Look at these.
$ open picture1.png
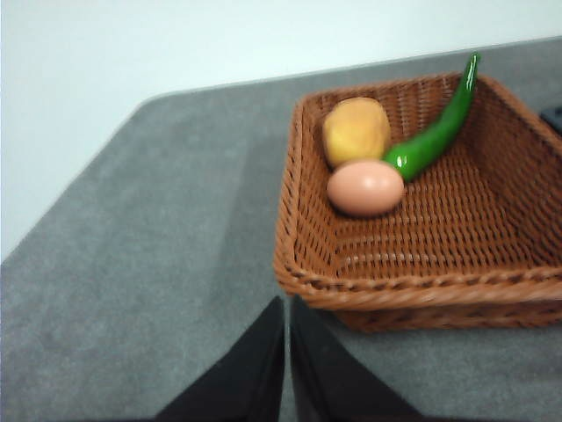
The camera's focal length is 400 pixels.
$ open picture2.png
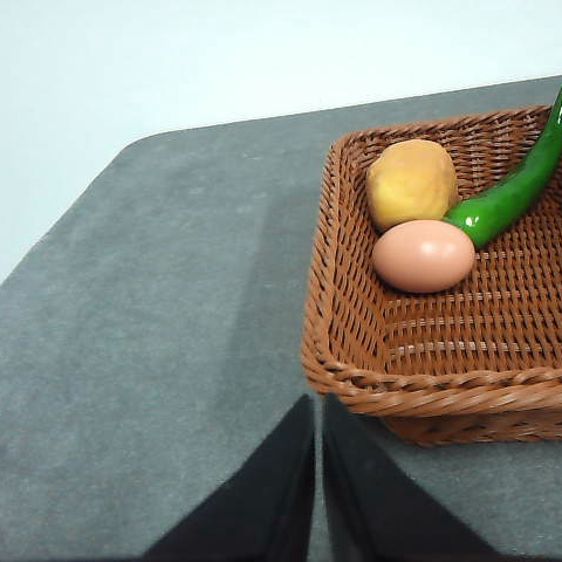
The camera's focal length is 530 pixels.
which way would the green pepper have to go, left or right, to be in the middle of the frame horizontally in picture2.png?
left

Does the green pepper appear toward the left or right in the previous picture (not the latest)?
right

